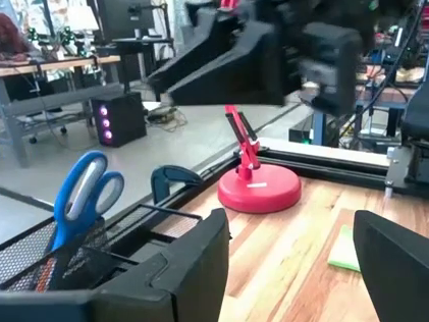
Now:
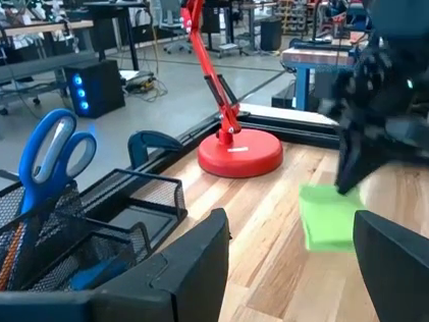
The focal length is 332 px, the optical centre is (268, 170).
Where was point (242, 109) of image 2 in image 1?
[261, 145]
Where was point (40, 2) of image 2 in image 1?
[73, 39]
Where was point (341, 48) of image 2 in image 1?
[357, 82]
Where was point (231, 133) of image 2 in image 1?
[251, 169]
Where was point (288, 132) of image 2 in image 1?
[306, 168]
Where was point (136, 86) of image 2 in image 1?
[157, 116]
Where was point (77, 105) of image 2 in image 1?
[102, 134]
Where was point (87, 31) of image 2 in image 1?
[114, 65]
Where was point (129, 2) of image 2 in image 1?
[155, 38]
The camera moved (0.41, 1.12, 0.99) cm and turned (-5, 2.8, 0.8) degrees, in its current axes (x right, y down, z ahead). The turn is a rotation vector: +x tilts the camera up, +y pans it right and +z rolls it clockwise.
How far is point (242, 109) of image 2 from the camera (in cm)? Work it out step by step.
In image 1: (261, 145)
Lens distortion: small
With the camera's turn undone = (261, 145) rotated by (5, -2.8, -0.8) degrees = (244, 116)
Disparity in y = 116 - 109 = 7 px, too small to triangulate
Depth by eye ≈ 77.1 cm
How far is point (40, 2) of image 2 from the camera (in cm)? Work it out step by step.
In image 1: (73, 39)
Lens distortion: small
With the camera's turn undone = (73, 39) rotated by (5, -2.8, -0.8) degrees = (40, 2)
Disparity in x = 40 - 40 = 0 px, too small to triangulate
Depth by eye ≈ 332.1 cm
